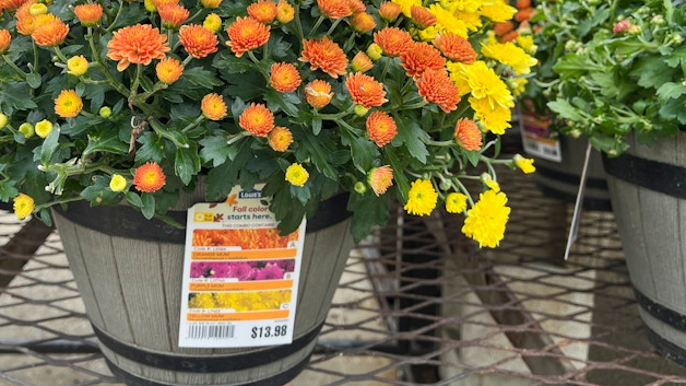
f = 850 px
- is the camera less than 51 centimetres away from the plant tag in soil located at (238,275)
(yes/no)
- no
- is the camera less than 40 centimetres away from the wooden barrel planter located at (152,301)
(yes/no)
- no
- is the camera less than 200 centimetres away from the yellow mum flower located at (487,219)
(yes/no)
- yes
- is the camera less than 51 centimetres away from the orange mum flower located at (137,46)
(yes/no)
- no
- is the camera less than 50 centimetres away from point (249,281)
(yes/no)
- no
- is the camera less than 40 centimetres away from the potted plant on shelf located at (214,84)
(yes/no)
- no
